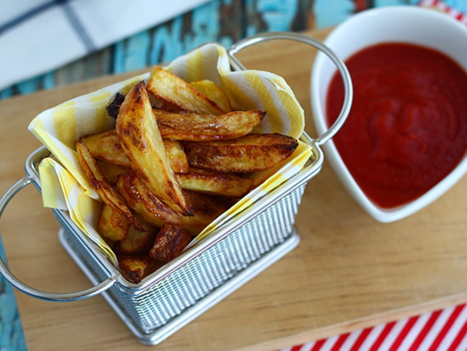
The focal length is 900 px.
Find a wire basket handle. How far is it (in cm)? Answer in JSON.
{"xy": [319, 47], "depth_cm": 41.0}
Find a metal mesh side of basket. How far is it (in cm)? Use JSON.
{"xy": [206, 266], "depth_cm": 40.4}
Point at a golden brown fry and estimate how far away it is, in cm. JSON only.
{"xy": [148, 148], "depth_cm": 35.6}
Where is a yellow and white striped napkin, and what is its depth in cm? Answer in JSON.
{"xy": [98, 121], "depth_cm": 39.6}
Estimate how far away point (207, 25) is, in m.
0.567
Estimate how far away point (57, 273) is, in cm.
45.2
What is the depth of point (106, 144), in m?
0.377
